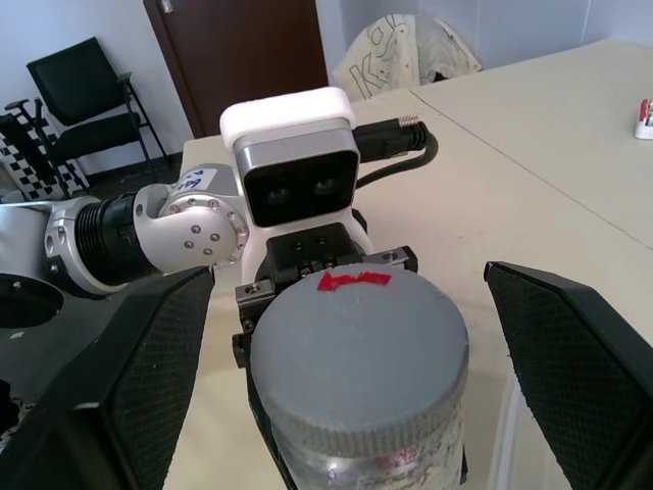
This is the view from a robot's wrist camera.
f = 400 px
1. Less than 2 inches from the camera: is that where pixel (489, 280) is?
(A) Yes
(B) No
B
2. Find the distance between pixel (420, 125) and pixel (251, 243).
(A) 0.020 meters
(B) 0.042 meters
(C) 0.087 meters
C
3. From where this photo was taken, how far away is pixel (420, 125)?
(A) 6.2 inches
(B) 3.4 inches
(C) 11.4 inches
A
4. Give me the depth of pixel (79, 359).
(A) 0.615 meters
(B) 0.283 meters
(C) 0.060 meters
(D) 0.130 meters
C
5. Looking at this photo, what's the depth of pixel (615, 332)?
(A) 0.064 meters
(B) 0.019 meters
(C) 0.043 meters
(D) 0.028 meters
A
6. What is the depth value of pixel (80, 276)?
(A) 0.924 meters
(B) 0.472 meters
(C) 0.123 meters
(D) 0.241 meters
D
